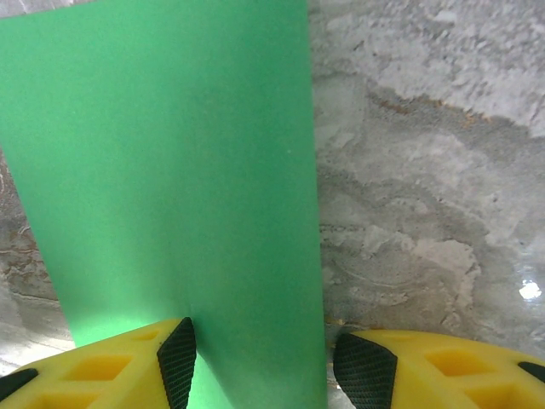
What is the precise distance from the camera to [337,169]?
0.200 ft

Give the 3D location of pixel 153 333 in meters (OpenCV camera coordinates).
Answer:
(-0.028, 0.031, 0.079)

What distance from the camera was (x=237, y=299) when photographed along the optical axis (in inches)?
2.97

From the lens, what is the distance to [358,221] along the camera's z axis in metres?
0.064

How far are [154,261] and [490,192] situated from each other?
71 mm

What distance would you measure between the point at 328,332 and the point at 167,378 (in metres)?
0.037

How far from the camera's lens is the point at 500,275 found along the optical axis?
0.062 metres

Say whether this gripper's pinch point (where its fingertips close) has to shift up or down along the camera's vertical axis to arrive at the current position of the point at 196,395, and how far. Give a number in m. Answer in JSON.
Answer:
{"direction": "down", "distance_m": 0.020}

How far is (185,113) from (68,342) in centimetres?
8.1

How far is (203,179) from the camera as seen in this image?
6.7 cm

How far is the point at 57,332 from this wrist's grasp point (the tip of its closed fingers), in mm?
64

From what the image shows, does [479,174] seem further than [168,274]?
No

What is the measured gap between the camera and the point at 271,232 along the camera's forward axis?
6.7 cm

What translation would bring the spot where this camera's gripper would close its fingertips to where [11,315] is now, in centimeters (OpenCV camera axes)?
(-7.9, -0.3, 0.4)

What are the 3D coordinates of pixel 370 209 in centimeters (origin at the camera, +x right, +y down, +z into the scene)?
(1.8, 0.1, 6.2)

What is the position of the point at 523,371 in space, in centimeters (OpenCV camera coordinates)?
(4.6, 3.0, 6.0)

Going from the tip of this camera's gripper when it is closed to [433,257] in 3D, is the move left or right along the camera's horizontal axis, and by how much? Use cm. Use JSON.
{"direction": "right", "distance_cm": 2.9}

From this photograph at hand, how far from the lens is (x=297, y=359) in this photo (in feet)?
0.261

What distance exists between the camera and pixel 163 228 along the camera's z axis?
0.243ft

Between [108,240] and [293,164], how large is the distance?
0.049 metres

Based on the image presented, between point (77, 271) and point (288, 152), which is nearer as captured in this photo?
point (288, 152)

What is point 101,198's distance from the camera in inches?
2.92

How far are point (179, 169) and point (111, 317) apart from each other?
49mm

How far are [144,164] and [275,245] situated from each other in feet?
0.105
